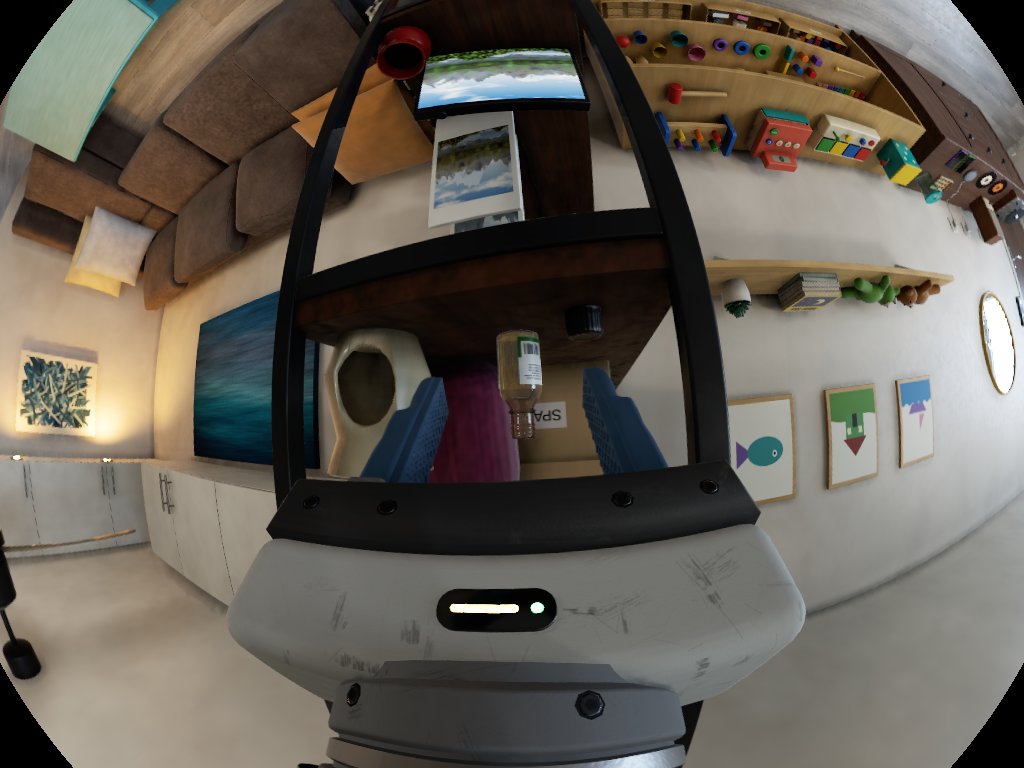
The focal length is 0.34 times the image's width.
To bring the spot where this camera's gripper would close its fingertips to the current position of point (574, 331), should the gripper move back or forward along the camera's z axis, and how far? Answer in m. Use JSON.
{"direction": "forward", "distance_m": 0.046}

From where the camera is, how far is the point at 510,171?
1.370ft

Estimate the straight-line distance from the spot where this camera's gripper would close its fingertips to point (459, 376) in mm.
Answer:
166

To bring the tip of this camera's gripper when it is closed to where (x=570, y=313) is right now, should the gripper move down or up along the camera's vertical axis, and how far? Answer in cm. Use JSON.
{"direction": "up", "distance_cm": 4.7}

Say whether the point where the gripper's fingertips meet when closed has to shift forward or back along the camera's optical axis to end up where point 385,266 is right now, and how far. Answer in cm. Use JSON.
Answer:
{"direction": "forward", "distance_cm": 2.5}

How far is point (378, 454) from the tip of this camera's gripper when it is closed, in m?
0.074

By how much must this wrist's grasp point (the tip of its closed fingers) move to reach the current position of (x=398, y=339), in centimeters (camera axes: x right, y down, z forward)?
(-8.0, -3.4, 7.0)

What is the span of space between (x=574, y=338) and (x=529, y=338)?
0.147ft

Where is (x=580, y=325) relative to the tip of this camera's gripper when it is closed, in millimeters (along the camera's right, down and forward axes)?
(41, -39, 44)

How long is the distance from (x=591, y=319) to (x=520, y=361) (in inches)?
2.57

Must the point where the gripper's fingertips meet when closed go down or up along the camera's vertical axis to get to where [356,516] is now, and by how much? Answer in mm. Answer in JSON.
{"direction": "down", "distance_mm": 26}

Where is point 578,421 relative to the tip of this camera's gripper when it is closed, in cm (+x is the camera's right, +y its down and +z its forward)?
(7.6, 4.0, 23.5)

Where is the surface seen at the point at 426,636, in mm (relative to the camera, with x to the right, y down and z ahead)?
(-13, 39, 43)

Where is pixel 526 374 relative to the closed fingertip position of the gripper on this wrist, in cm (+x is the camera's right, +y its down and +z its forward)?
(1.0, -1.0, 8.7)

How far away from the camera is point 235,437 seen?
1287 millimetres

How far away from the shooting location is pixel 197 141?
868 mm

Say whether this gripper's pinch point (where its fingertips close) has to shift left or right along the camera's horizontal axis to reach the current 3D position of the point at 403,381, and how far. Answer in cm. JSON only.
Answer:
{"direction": "left", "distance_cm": 7.3}

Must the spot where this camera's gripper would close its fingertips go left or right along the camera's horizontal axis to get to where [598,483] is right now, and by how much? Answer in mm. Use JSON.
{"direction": "right", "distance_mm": 18}

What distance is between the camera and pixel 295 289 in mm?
207
